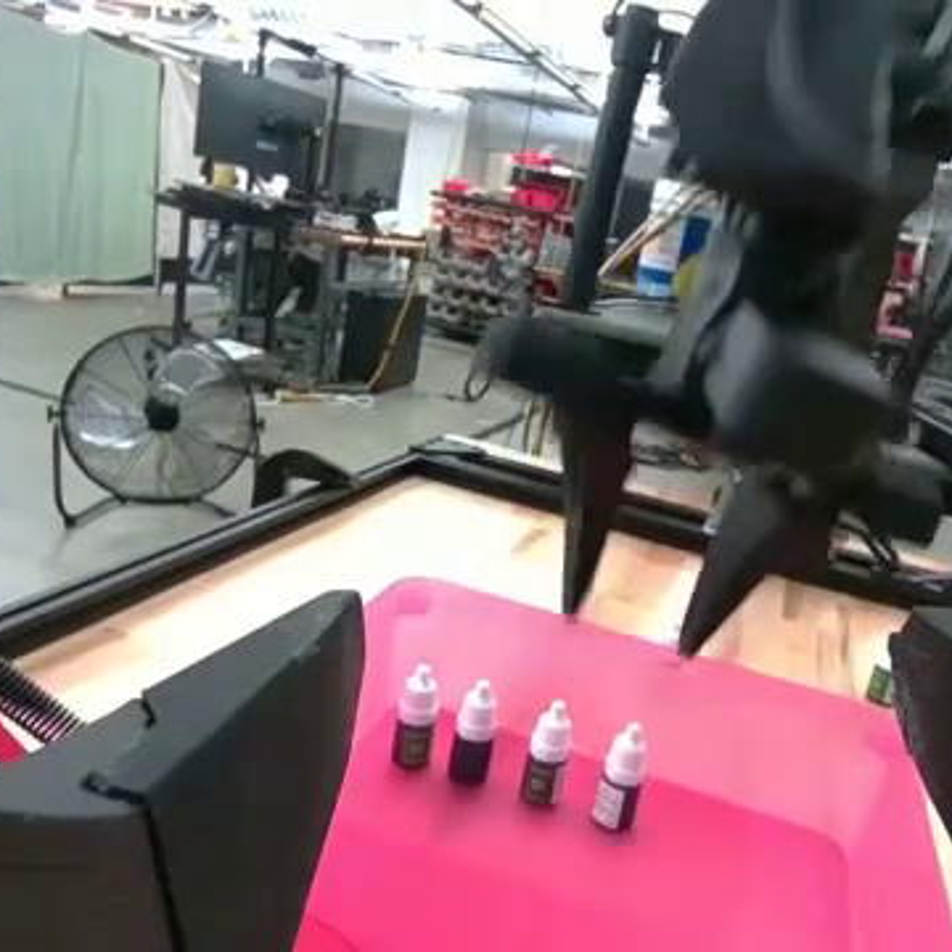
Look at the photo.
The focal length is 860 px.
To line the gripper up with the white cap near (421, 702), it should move 8.0 cm left and 19.3 cm down.
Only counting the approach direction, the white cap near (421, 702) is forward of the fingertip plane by 26.9 cm.
